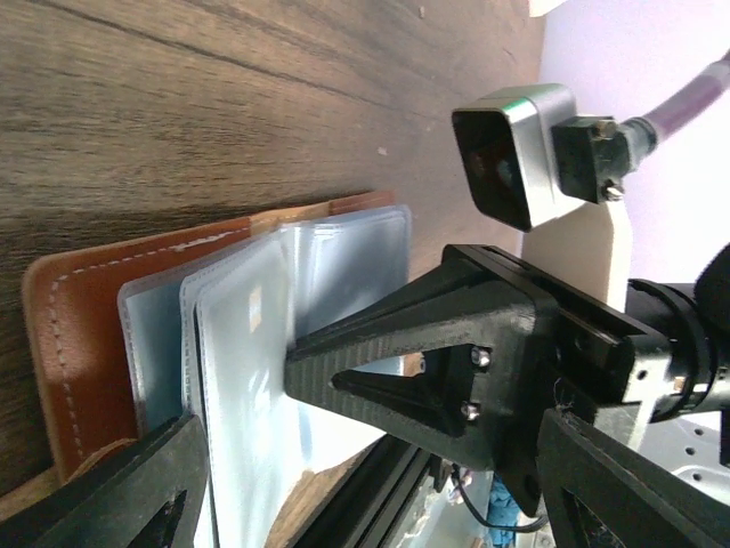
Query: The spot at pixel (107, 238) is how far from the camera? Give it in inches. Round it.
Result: The depth is 4 in.
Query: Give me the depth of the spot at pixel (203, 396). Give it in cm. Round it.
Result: Looks like 10 cm.
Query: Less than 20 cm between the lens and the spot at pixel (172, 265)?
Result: Yep.
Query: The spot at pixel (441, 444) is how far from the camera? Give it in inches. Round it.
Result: Around 6 in.
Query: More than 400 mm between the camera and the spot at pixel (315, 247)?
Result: Nope.
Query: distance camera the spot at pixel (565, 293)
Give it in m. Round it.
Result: Looks like 0.15 m.
